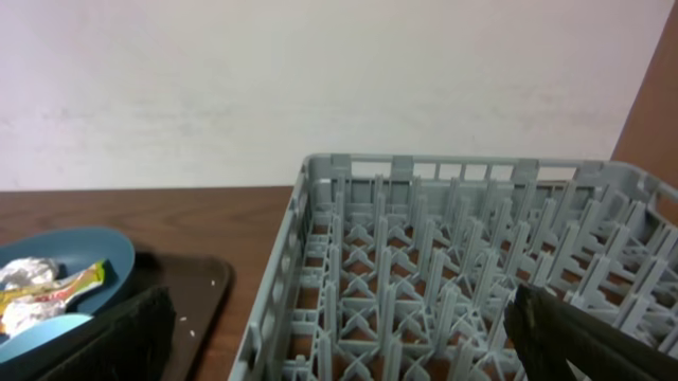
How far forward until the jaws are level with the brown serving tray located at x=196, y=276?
28.0 cm.
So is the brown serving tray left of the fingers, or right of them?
Left.
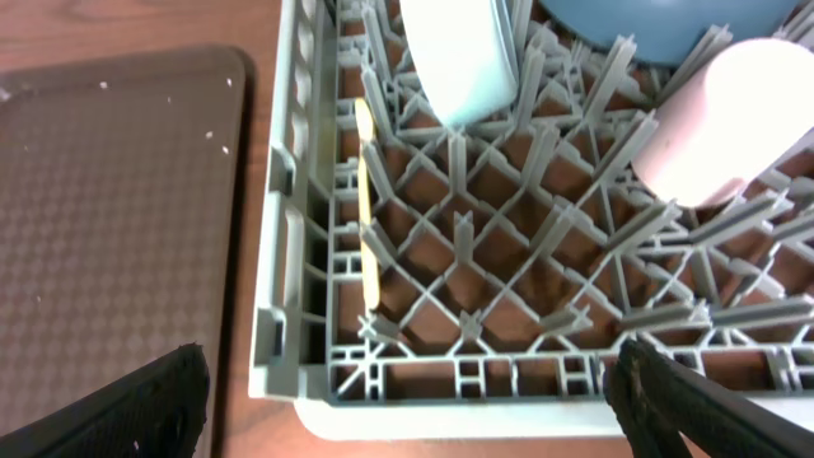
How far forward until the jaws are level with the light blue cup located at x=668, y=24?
21.7 cm.
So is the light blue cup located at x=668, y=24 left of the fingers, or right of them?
Right.
